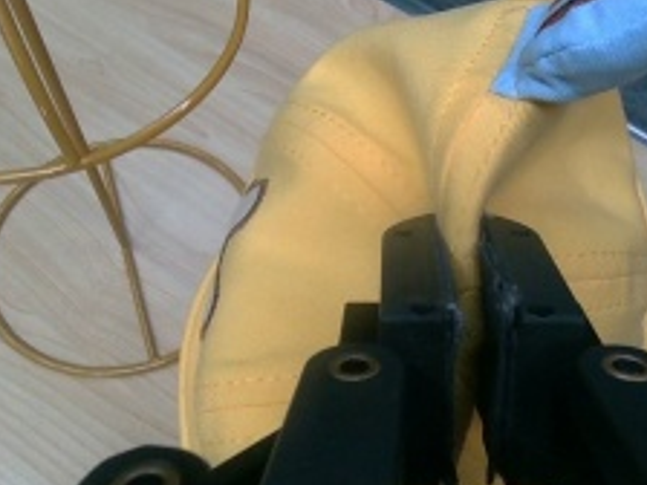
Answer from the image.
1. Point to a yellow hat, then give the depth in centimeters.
[431, 142], 12.1 centimeters
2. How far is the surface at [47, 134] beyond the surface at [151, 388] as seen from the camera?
Around 8.0 centimeters.
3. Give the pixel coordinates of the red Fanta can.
Red Fanta can not visible.
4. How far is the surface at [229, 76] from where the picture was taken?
Around 45.8 centimeters.
